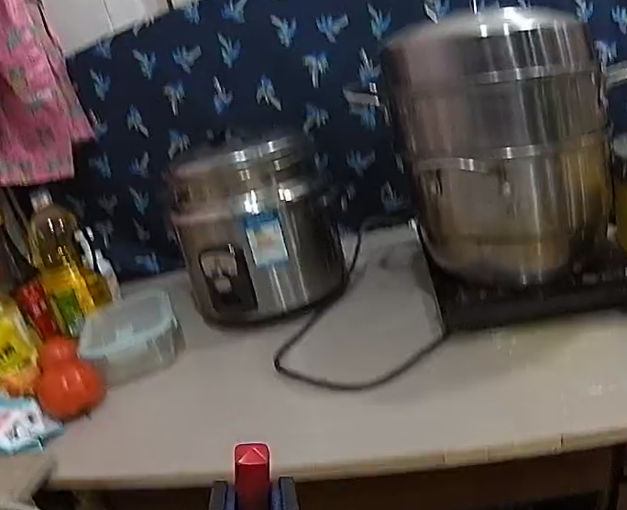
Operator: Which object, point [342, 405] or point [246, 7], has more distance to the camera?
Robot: Point [246, 7].
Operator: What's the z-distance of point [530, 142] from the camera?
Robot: Approximately 23.7 inches.
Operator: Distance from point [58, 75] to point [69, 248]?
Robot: Approximately 13.4 inches.
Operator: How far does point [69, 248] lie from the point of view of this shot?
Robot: Approximately 36.0 inches.
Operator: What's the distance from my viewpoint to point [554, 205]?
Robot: Approximately 24.9 inches.
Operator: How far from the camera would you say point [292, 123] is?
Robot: Approximately 40.4 inches.
